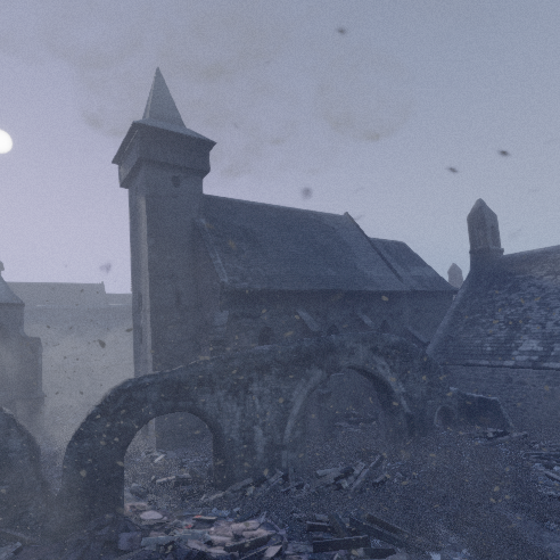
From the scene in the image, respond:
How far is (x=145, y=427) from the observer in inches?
694

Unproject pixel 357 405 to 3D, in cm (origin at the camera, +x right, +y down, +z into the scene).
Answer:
(422, 693, 2008)

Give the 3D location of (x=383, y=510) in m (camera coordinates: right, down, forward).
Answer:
(2.72, 6.17, 9.68)

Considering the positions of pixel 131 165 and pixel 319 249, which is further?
pixel 319 249

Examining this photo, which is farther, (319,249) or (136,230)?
(319,249)

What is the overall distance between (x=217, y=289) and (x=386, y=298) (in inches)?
450

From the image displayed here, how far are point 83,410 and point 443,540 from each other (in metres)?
23.4

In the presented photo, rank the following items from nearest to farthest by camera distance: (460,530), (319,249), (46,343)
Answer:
(460,530) < (319,249) < (46,343)

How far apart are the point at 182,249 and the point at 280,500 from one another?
12140 millimetres

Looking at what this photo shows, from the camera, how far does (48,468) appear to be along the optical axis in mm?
13682

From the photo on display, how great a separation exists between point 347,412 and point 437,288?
38.9ft

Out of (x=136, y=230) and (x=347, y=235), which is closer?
(x=136, y=230)

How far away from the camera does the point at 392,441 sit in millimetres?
15030

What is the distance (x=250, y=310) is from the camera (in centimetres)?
1697

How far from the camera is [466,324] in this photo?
22046 mm

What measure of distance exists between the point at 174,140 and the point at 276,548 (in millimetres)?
17721

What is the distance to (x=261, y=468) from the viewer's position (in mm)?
11641

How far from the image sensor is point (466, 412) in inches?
682

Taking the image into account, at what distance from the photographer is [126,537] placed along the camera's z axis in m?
8.07

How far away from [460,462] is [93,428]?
1204cm

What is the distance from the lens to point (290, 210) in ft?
81.2

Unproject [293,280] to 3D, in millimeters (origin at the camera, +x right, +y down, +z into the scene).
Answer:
(605, 46, 18878)

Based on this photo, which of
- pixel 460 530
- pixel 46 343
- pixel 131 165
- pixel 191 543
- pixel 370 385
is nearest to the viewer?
pixel 191 543
